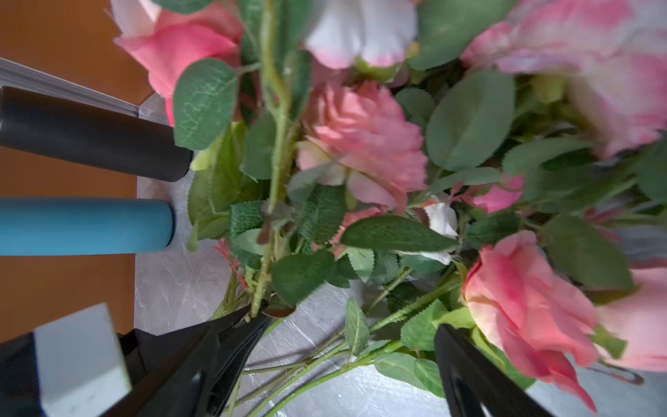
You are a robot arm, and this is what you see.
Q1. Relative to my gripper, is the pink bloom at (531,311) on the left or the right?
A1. right

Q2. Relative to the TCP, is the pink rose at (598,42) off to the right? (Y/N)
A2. Y

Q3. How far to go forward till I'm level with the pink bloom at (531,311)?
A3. 0.016 metres

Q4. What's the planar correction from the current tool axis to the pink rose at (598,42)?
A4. 0.092 metres to the right; 0.098 metres up

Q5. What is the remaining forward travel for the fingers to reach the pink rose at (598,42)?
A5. 0.032 metres

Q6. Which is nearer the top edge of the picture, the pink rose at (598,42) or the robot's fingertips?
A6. the pink rose at (598,42)

